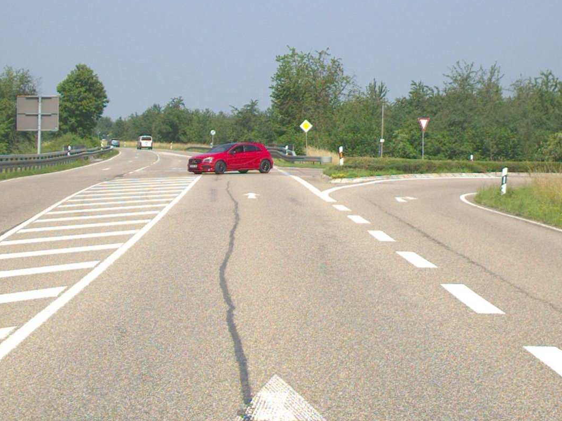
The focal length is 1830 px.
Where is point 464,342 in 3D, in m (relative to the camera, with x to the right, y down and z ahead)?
(1.49, 1.07, 14.90)

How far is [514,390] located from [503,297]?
7.67m

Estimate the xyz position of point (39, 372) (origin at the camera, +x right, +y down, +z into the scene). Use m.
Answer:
(-1.65, 1.10, 12.54)

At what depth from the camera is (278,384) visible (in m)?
12.0

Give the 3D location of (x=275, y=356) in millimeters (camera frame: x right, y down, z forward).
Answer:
(-44, 1074, 13560)

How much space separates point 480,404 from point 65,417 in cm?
257

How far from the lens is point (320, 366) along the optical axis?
13018 mm

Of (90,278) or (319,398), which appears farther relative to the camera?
(90,278)

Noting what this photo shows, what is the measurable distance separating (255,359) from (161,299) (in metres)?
5.31

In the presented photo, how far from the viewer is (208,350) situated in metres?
14.0

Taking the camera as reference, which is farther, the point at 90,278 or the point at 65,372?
the point at 90,278

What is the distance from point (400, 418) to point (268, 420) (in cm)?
77

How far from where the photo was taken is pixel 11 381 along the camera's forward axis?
12.0m

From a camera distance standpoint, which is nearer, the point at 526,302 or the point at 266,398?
the point at 266,398

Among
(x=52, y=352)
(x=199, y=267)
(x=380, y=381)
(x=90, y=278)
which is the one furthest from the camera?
(x=199, y=267)

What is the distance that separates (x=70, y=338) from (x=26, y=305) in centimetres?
299

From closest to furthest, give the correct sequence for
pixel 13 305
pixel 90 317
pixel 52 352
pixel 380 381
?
pixel 380 381
pixel 52 352
pixel 90 317
pixel 13 305

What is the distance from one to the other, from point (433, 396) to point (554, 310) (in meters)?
6.84

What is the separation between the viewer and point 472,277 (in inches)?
878

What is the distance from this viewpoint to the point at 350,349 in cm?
1418

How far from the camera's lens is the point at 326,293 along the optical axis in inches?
775

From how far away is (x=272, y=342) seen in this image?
14.6m

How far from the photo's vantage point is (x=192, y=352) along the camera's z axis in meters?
13.9
